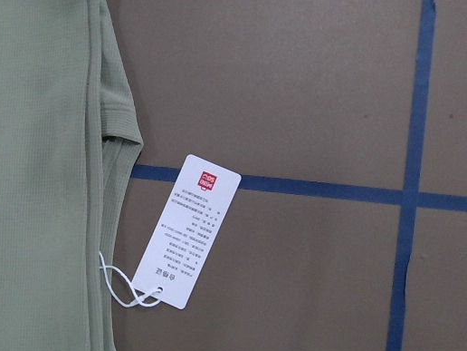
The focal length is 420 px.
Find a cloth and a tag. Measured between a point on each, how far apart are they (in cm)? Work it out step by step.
Cloth: at (15, 144), depth: about 29.3 cm
Tag: at (204, 189), depth: about 28.5 cm
Gap across the image: about 13.5 cm
Depth gap = 29.3 - 28.5 = 0.8 cm
Total distance = sqrt(gap across the image^2 + depth gap^2) = sqrt(13.5^2 + 0.8^2) = 13.5 cm
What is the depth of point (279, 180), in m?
0.282
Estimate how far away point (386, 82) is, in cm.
27.9
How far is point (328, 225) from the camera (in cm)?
27.9
